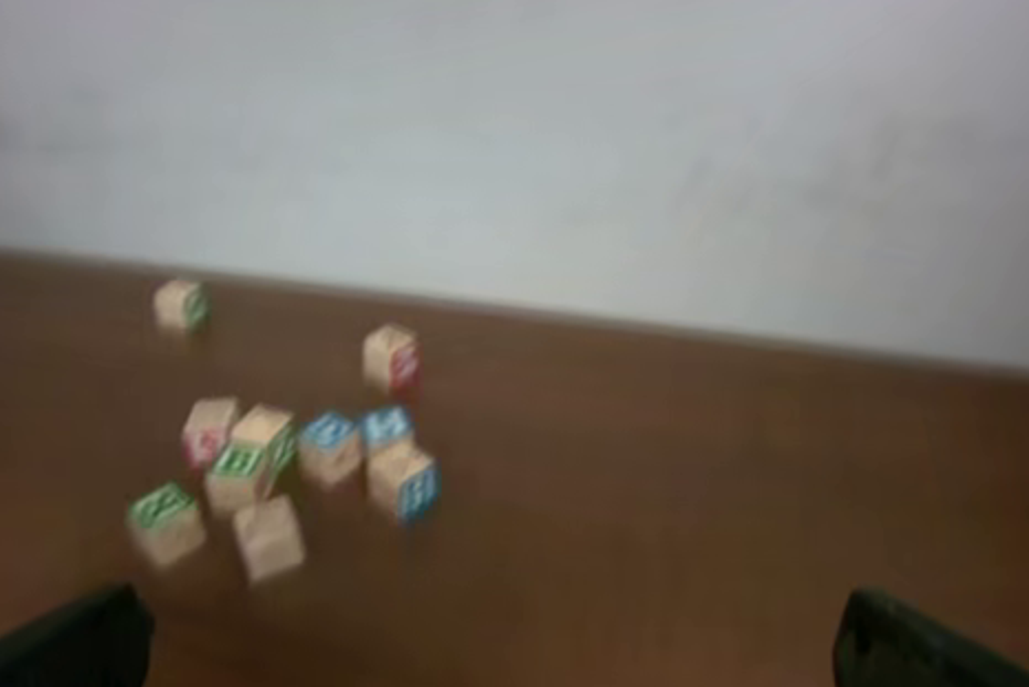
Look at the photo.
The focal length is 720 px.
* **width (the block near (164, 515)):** 40mm
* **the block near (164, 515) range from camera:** 411mm
